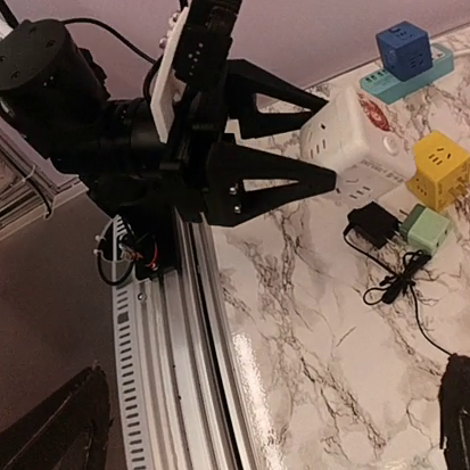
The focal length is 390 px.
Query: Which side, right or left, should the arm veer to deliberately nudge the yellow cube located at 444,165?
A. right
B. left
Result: A. right
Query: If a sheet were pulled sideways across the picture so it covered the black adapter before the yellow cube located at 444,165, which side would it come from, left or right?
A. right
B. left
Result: B. left
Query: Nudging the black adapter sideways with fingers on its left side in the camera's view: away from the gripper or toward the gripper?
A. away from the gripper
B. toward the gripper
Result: A. away from the gripper
